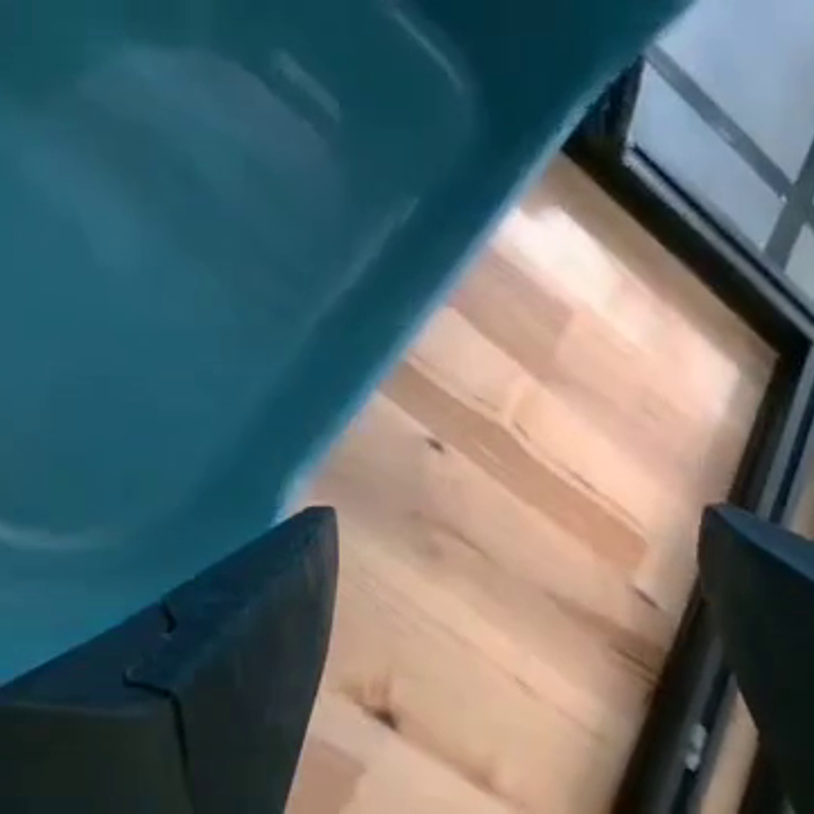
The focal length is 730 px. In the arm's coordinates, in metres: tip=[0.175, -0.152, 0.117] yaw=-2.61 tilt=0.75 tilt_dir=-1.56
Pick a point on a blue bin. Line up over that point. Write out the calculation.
Blue bin: at (109, 218)
Spot straight below the gripper: (313, 571)
Offset right in the picture ≈ -0.071 m
Offset up in the picture ≈ 0.102 m
Picture right, in the arm's axes = (cos(yaw), sin(yaw)) = (cos(-2.61), sin(-2.61)) = (-0.862, -0.507)
Picture up, in the arm's axes = (-sin(yaw), cos(yaw)) = (0.507, -0.862)
Move = offset right · picture right + offset up · picture up = -0.071 · (-0.862, -0.507) + 0.102 · (0.507, -0.862) = (0.113, -0.052) m
Goal = tip + move = (0.175, -0.152) + (0.113, -0.052) = (0.288, -0.204) m
Distance to move = √(0.113² + (-0.052)²) = 0.124 m
Lined up already (within 0.02 m)? 0.124 ≥ 0.02, so no
